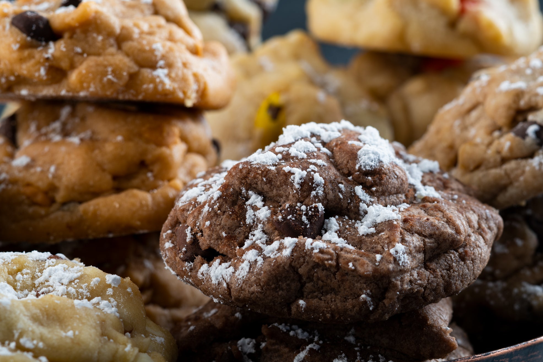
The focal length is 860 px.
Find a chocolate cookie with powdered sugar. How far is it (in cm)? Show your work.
Pixel: (328, 229)
Edges: (163, 229), (499, 229)
Size in pixels = 499 - 163 = 336 px
Real size ≈ 7.3 cm
Distance = focal length * real size / size in pixels = 860 * 7.3 / 336 = 18.7 cm
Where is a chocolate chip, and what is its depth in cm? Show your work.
Pixel: (299, 220)
Edges: (273, 222), (324, 219)
Size in pixels = sqrt((324 - 273)^2 + (222 - 219)^2) = 51 px
Real size ≈ 1.1 cm
Distance = focal length * real size / size in pixels = 860 * 1.1 / 51 = 18.5 cm
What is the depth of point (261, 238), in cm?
18.3
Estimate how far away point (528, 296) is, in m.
0.230
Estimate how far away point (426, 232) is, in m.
0.184
